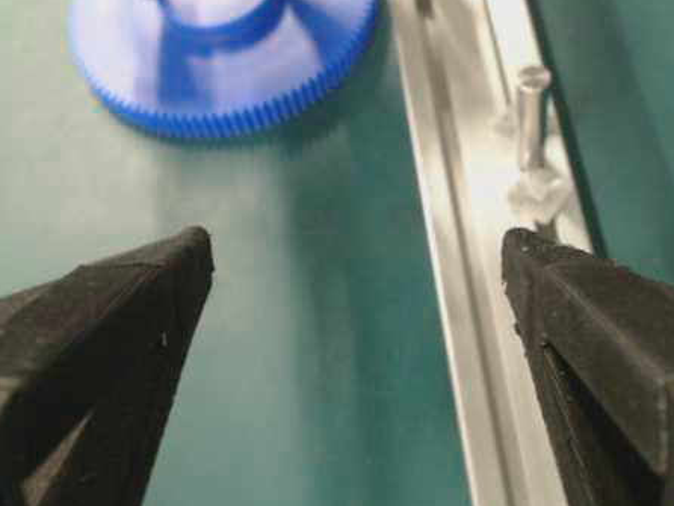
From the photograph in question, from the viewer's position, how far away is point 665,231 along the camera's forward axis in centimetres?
39.0

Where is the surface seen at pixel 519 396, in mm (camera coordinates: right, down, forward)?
(66, 52, 353)

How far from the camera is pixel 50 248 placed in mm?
433

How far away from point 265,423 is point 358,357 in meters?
0.044

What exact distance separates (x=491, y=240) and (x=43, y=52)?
0.253 metres

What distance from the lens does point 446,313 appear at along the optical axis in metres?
0.375

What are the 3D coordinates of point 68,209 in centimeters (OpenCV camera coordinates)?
(-12.0, -2.0, 44.2)

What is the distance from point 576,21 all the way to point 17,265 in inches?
10.80

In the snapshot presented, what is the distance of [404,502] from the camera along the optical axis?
35.5 cm

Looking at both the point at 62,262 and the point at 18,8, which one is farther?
the point at 18,8

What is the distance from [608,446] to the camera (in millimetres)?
123

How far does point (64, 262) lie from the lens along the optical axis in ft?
1.407

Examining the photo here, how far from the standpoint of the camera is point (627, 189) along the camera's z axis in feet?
1.321

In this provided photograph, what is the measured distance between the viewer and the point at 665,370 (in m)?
0.092

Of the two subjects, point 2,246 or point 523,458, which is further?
point 2,246

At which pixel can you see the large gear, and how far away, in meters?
[231,43], 0.450 meters

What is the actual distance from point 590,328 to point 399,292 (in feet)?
0.930

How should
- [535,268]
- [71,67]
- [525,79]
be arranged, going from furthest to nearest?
[71,67], [525,79], [535,268]
